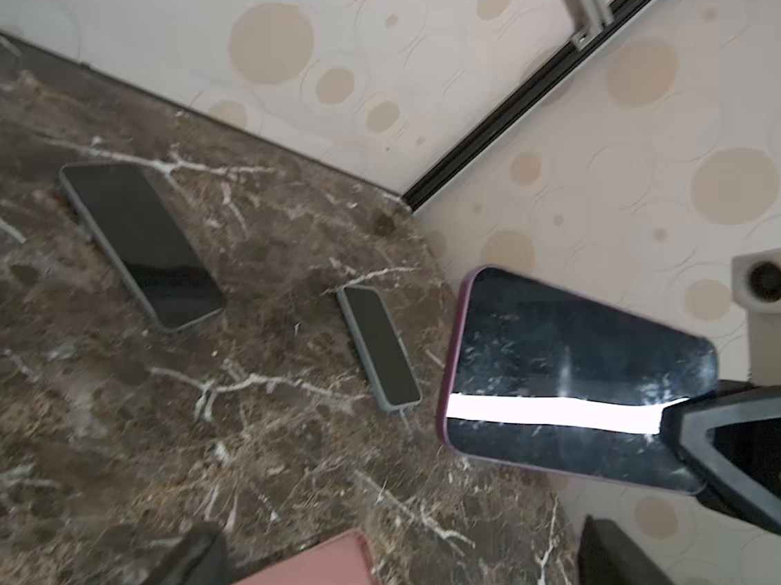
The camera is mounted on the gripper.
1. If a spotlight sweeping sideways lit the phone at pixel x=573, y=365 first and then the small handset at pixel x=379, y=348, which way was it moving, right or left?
left
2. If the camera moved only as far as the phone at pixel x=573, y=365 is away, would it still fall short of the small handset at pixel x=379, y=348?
yes
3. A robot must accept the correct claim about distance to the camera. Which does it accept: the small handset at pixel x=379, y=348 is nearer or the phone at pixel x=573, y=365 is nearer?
the phone is nearer
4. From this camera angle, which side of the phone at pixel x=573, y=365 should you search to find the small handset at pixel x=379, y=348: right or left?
left
